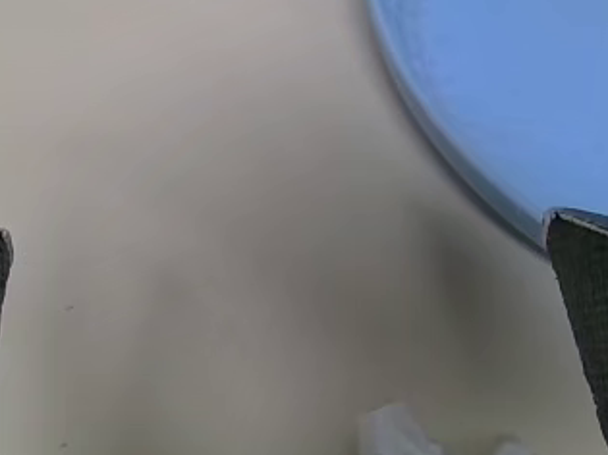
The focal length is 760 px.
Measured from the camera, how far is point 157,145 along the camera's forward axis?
0.18 metres

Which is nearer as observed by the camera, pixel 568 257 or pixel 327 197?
pixel 568 257

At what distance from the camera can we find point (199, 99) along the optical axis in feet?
0.61

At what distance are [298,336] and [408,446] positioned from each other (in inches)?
1.21

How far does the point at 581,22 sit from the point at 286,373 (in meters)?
0.14

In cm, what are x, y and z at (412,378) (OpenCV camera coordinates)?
(2.1, 3.1, 16.0)

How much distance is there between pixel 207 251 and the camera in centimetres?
16.6

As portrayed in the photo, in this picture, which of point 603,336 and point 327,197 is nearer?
point 603,336

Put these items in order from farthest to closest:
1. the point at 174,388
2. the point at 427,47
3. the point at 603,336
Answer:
the point at 427,47 → the point at 174,388 → the point at 603,336

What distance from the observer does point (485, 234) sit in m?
0.18

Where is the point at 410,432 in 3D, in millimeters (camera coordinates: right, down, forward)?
(20, 39, 151)

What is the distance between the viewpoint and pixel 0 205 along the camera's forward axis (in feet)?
0.53

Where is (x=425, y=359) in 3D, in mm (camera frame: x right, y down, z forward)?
(25, 27, 163)

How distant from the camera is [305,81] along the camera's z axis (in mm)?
195

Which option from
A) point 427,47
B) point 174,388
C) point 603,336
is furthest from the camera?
point 427,47

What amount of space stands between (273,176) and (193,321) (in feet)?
0.14

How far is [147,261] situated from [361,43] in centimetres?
8.6

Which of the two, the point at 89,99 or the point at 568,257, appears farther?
the point at 89,99

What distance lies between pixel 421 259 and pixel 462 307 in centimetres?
1.4

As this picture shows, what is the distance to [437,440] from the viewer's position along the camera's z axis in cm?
15.4

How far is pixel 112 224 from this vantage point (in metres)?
0.17

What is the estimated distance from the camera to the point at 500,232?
0.18 meters

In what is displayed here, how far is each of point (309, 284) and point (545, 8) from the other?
0.11 metres
